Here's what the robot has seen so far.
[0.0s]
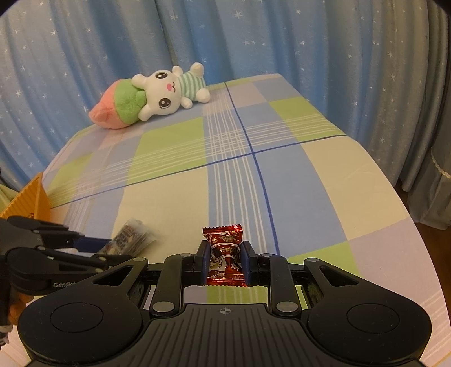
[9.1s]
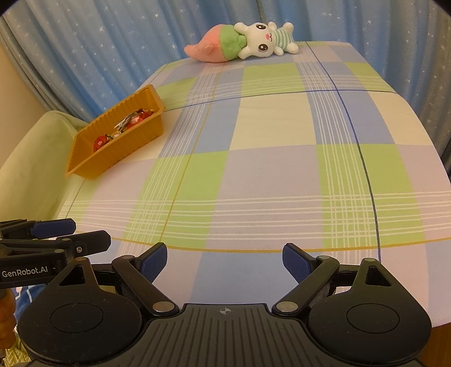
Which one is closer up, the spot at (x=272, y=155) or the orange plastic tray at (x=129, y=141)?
spot at (x=272, y=155)
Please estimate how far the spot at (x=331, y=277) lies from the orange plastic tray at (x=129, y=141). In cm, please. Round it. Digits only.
44
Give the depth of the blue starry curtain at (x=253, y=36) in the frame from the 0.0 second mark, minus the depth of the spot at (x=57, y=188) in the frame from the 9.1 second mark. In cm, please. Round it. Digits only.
-51
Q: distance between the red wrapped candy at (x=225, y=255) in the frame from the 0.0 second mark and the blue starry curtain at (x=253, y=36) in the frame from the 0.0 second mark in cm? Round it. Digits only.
67
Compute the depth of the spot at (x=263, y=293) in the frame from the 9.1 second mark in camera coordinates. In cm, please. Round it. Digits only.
21
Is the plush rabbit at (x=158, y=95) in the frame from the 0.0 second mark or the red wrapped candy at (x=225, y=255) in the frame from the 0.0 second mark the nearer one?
red wrapped candy
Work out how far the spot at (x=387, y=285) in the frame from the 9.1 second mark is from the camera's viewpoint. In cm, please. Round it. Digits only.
6
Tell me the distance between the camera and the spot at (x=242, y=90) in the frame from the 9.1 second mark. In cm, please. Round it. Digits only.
46
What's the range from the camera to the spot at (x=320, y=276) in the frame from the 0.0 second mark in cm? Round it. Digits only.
7
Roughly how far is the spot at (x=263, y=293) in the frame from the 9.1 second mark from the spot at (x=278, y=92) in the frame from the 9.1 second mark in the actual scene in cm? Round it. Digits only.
40
